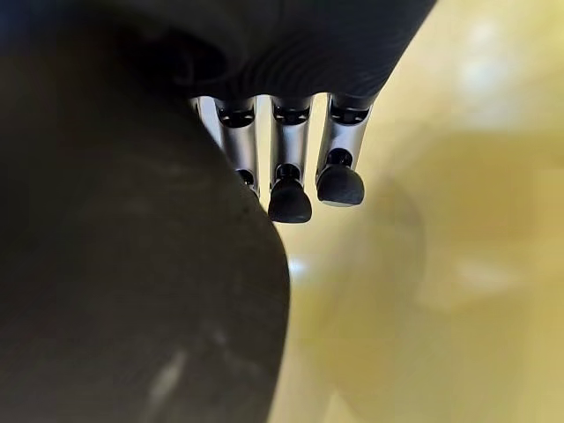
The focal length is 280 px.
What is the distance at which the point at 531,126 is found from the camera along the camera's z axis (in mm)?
126

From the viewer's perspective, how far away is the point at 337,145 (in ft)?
0.38

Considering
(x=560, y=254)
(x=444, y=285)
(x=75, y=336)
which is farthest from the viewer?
(x=444, y=285)

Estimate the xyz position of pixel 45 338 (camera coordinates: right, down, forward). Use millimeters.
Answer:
(-30, 15, 37)

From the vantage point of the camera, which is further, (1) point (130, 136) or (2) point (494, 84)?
(2) point (494, 84)

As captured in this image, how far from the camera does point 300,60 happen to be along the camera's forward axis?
0.225 ft

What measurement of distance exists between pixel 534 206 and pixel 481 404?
8.6 centimetres

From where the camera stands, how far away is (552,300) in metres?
0.11

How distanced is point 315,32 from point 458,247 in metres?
0.13

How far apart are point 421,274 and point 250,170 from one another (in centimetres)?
10.3

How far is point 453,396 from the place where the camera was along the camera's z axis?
120 millimetres

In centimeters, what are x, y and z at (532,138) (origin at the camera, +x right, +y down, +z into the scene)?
(11.9, -3.9, 12.5)

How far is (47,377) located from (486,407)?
0.486 ft

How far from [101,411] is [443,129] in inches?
7.17

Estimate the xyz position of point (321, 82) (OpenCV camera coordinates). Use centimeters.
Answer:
(1.4, -3.9, 7.6)

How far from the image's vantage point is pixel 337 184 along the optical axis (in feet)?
0.36

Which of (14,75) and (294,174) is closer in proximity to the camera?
(14,75)

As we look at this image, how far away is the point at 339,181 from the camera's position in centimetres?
11.0

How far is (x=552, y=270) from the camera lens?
0.369 ft

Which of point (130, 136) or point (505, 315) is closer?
point (130, 136)

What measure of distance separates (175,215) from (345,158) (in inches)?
3.37

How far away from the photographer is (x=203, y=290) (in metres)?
0.05

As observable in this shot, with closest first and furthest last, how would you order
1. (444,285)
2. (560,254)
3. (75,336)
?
(75,336), (560,254), (444,285)
